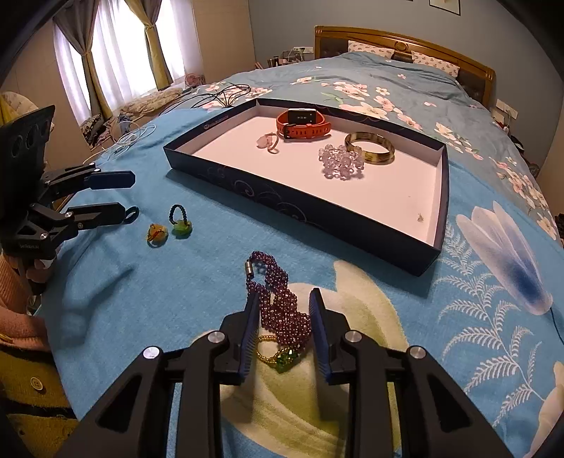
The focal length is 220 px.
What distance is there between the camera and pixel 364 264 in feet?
0.46

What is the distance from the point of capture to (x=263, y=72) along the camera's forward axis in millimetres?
1024

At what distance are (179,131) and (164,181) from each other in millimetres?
158

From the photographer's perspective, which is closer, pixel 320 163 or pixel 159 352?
pixel 159 352

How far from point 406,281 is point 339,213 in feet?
0.21

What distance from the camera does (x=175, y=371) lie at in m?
0.06

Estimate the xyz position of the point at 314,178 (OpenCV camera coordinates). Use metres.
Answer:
(0.030, -0.063, 0.200)

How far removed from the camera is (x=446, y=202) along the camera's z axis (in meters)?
0.13

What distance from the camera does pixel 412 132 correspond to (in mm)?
209

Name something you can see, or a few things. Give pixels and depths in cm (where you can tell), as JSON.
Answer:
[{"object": "orange watch", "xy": [304, 128], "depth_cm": 23.7}, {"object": "gold bangle", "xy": [369, 148]}, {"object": "yellow ring", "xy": [157, 233]}, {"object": "dark blue tray", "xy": [310, 208], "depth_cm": 14.9}, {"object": "green ring", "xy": [180, 223]}, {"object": "black ring", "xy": [130, 213]}]

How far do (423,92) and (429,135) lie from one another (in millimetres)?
875

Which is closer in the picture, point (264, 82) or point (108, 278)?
point (108, 278)

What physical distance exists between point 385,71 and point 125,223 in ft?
5.34

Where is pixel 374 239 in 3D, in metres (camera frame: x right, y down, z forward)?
(0.060, -0.003, 0.132)

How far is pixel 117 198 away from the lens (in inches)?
8.67

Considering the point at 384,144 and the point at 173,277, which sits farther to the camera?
the point at 384,144

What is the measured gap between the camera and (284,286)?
0.443 ft

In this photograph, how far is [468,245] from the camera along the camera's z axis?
140mm
